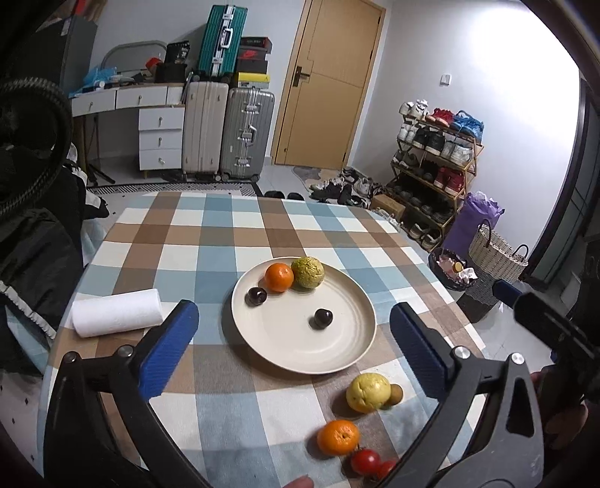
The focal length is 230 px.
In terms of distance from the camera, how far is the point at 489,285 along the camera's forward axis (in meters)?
0.912

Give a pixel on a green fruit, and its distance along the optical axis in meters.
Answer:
(307, 273), 0.365 meters

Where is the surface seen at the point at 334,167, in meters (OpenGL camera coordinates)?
(0.494, 0.831, -2.686)

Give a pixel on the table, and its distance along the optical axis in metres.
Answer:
(209,239), 0.448 metres

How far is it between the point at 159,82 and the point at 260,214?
67.09 inches

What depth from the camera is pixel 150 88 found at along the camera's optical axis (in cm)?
123.9

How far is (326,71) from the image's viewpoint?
1945 mm

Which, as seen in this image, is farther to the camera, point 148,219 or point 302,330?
point 148,219

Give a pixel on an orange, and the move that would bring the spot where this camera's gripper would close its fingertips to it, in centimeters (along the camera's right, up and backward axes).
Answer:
[279,276], offset (-2.2, -2.7, -22.3)

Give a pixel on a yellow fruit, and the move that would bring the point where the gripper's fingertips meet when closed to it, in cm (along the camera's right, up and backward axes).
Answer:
(367, 391), offset (8.3, -13.8, -7.5)

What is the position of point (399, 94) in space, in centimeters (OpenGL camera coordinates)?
(117.1, 156.8, -199.7)

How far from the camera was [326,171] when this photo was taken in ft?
8.924

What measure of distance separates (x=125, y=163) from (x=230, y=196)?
79.94 inches

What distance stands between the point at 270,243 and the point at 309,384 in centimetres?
30.1

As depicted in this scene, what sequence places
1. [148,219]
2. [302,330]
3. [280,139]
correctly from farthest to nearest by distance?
[280,139]
[148,219]
[302,330]

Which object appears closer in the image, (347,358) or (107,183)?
(347,358)

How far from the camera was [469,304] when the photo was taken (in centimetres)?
103.2

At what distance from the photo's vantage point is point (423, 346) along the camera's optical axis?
72 millimetres

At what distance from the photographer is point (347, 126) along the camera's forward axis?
2.411 meters

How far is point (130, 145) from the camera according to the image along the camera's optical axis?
1.769m

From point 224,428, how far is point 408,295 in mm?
410

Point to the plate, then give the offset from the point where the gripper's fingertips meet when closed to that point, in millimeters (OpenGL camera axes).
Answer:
(354,360), offset (79, -125, -128)
